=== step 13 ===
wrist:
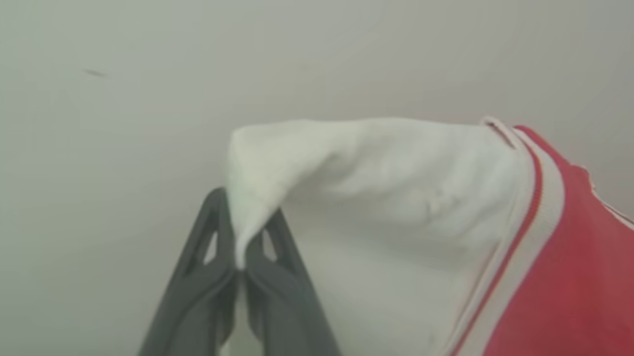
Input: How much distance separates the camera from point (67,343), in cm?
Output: About 35.0cm.
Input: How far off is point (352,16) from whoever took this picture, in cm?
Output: About 26.9cm.
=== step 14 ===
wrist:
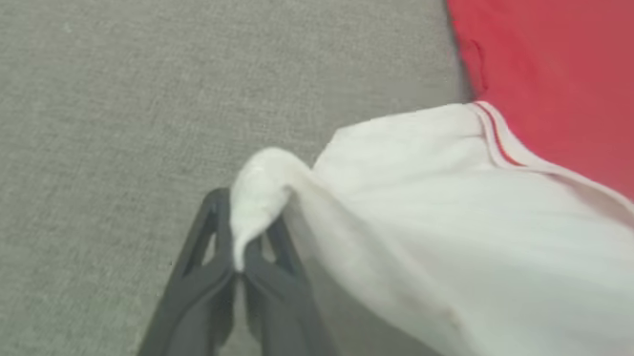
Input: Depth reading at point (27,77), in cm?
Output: About 19.9cm.
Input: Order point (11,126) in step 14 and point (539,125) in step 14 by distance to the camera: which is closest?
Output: Point (11,126) in step 14.
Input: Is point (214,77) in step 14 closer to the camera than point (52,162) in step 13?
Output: Yep.
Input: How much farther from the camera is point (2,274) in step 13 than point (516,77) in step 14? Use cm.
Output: 5.9cm.
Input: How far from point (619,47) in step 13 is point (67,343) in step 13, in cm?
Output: About 44.0cm.
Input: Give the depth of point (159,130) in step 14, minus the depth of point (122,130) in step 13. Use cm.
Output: -8.3cm.
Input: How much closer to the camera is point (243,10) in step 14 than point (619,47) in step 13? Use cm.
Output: 4.9cm.
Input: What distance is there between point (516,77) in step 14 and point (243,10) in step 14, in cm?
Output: About 14.9cm.
